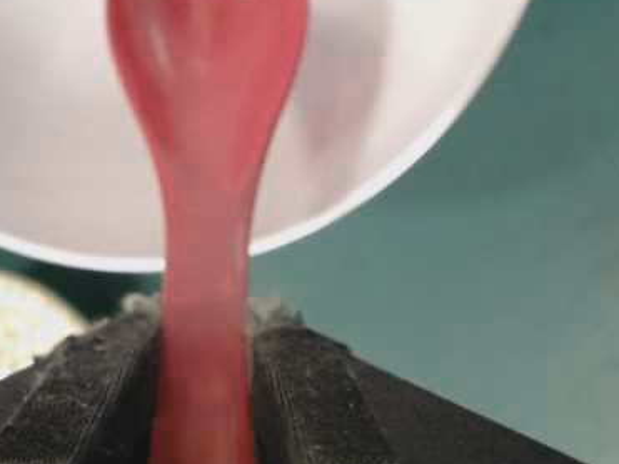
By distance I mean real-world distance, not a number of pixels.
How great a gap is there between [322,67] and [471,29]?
1.87 inches

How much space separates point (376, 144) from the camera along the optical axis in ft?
0.673

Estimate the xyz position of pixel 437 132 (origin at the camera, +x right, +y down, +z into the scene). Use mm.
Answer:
(22, -17, 190)

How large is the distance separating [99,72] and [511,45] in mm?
96

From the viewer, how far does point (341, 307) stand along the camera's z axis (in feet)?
0.918

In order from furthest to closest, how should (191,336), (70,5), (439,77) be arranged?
(70,5) → (439,77) → (191,336)

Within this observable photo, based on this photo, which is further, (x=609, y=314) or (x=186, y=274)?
(x=609, y=314)

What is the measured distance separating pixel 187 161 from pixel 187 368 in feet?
0.107

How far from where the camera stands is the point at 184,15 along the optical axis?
0.556ft

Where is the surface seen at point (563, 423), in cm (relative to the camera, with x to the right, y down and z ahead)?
(6.4, 4.9, 28.0)

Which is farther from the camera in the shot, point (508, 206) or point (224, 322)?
point (508, 206)

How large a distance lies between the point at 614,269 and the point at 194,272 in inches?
5.69

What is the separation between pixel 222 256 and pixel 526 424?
5.88 inches

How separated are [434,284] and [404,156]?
3.50 inches

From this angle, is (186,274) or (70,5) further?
(70,5)

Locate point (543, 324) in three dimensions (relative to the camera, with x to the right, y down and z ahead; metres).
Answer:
(0.058, 0.023, 0.274)

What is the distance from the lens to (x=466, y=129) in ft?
0.869

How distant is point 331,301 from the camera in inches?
11.01

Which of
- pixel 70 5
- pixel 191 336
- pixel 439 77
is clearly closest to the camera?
pixel 191 336

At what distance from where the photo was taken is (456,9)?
20.4cm

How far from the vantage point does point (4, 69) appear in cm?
24.2

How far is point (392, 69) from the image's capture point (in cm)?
21.9

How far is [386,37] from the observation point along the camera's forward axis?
0.741ft
